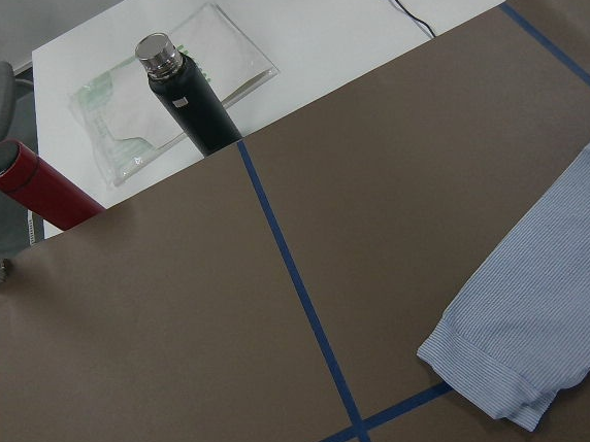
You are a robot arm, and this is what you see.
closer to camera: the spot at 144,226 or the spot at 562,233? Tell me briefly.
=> the spot at 562,233
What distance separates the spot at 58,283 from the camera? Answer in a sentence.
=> I'd estimate 0.638 meters.
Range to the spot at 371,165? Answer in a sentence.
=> Its depth is about 0.578 meters.
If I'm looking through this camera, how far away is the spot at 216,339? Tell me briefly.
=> Roughly 0.530 meters.
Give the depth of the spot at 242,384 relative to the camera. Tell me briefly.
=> About 0.496 meters.
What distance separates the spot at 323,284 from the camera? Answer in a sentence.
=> I'd estimate 0.523 meters.
